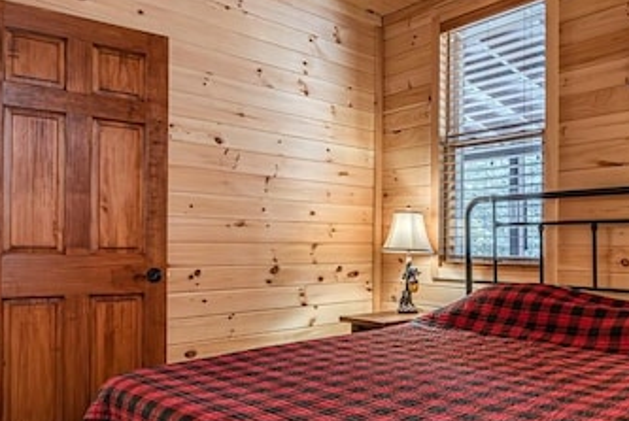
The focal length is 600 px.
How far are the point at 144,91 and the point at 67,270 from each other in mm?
925

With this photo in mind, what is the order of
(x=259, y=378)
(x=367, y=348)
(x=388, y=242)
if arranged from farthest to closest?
(x=388, y=242) > (x=367, y=348) > (x=259, y=378)

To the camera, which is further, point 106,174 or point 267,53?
point 267,53

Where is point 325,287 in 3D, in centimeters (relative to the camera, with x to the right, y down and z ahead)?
(8, 49, 381)

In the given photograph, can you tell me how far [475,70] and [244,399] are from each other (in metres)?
2.64

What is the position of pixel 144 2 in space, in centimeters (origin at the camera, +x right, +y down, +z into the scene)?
(-83, -103, 313)

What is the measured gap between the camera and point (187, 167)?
3.22 metres

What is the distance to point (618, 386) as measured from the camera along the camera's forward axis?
169 cm

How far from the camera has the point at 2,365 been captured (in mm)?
2617

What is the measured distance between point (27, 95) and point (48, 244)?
64 cm

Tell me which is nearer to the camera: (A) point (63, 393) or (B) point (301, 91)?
(A) point (63, 393)

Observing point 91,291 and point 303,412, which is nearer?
point 303,412

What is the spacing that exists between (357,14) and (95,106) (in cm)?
191

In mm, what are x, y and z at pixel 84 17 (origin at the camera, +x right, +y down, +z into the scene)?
(-1044, -880, 2914)

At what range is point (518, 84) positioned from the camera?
3.32 metres

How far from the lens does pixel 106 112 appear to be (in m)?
2.91

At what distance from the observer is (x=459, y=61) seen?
3.69 meters

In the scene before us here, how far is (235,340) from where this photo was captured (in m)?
3.39

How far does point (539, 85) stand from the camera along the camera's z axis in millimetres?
3205

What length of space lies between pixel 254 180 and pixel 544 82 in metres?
1.68

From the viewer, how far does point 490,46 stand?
3510mm

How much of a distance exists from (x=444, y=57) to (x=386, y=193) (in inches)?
37.5

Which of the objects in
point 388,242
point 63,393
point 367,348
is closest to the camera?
point 367,348
